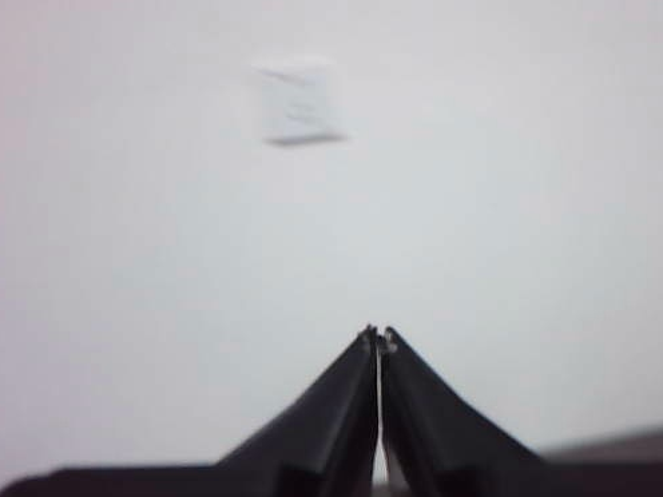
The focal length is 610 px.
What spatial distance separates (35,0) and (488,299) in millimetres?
672

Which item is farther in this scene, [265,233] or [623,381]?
[623,381]

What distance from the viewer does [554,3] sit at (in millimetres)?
772

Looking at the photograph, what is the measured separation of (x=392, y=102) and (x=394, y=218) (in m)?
0.150

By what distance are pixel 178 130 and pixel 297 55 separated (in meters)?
0.174

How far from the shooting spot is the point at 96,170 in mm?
757

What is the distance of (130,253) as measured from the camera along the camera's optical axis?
76.8 centimetres

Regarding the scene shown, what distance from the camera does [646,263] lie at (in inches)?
32.08

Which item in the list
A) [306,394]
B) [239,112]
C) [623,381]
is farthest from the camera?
[623,381]

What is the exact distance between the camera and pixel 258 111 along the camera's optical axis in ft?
2.494

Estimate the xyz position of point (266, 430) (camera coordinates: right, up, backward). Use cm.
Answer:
(-0.9, -2.6, -8.8)

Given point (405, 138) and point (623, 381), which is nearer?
point (405, 138)

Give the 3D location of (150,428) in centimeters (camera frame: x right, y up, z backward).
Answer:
(-22.5, -22.4, -79.1)

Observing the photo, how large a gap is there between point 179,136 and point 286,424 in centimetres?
70.9

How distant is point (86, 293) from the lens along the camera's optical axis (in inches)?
30.32

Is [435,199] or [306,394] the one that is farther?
[435,199]

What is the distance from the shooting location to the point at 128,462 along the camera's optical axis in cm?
79.3

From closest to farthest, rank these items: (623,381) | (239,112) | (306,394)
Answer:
(306,394) → (239,112) → (623,381)

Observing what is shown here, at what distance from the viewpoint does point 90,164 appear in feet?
2.480

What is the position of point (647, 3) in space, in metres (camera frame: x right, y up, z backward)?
(0.424, 0.330, -0.778)

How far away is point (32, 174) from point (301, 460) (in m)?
0.767

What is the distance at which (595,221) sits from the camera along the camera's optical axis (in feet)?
2.625

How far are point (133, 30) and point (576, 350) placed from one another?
711 millimetres
